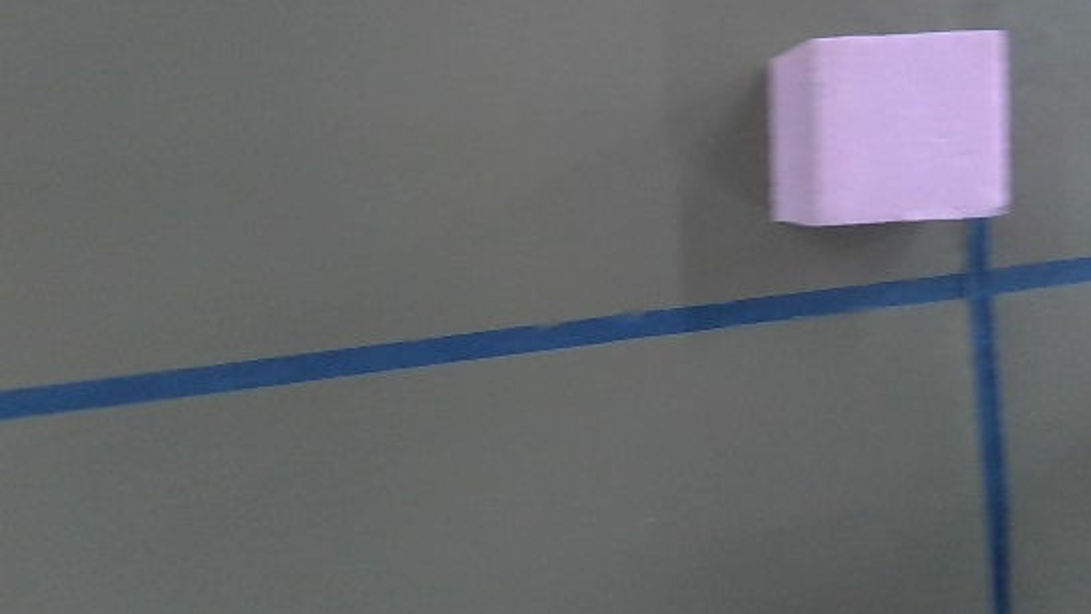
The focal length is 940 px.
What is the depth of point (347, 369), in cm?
33.2
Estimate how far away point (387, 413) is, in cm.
33.3
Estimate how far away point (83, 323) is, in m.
0.322
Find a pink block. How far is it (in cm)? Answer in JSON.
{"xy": [888, 125], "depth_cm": 29.6}
